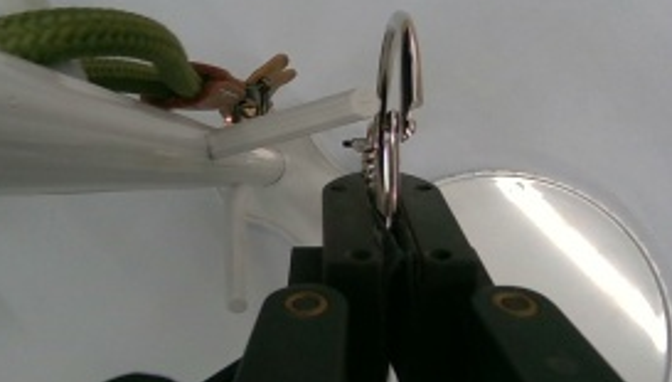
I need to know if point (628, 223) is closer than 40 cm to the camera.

yes

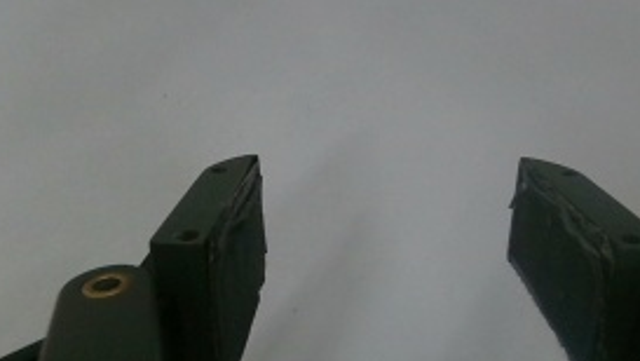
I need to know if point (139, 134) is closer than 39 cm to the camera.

yes

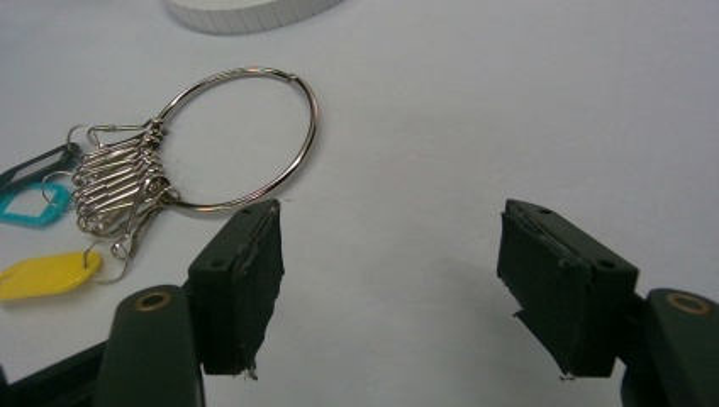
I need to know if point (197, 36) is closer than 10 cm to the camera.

no

